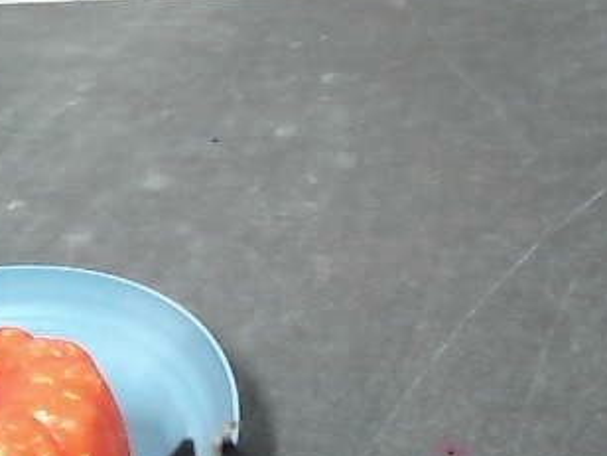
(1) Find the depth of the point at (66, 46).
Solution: That's 67.8 centimetres.
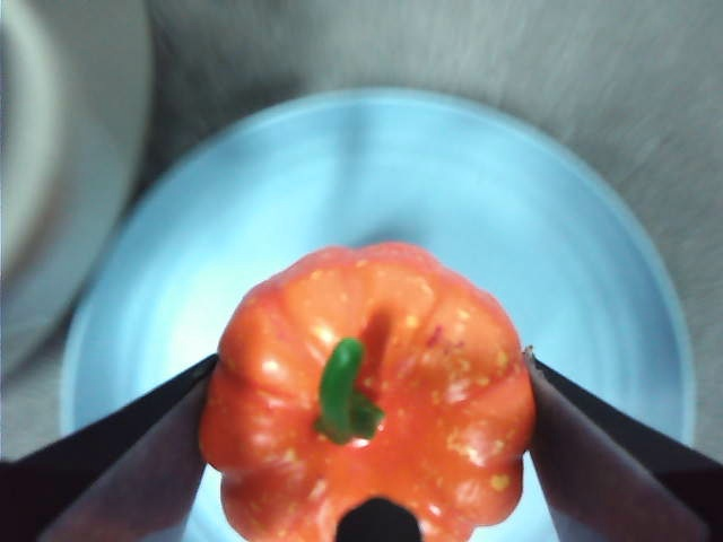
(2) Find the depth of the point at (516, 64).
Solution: That's 20.1 centimetres.
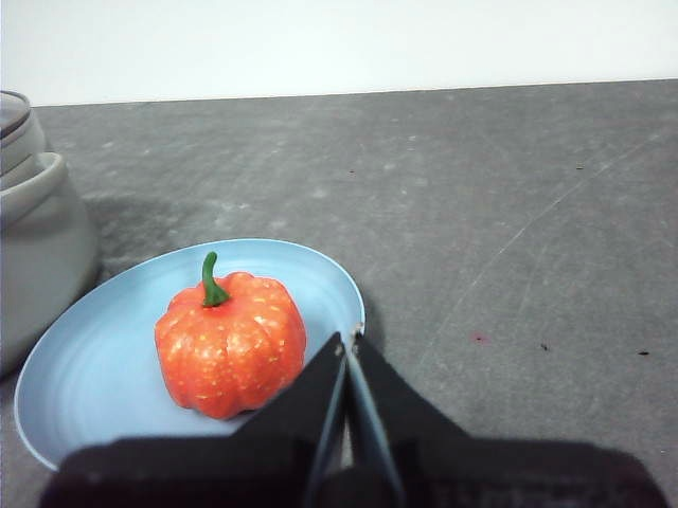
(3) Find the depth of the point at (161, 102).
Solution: That's 82.9 centimetres.
